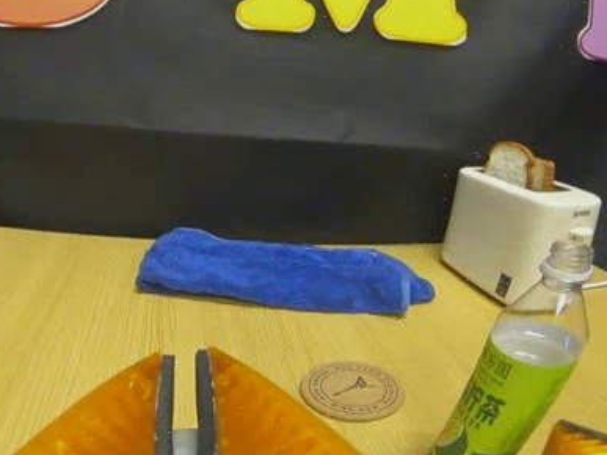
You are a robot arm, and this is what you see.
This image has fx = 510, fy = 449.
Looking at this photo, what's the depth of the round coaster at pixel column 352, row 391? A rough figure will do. Close to 39 centimeters.
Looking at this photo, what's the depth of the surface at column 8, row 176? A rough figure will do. Close to 61 centimeters.
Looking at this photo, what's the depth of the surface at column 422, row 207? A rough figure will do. Close to 72 centimeters.
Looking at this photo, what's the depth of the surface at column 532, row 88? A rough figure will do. Close to 68 centimeters.
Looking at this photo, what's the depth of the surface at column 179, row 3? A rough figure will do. Close to 58 centimeters.
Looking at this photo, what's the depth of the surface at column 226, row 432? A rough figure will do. Close to 11 centimeters.
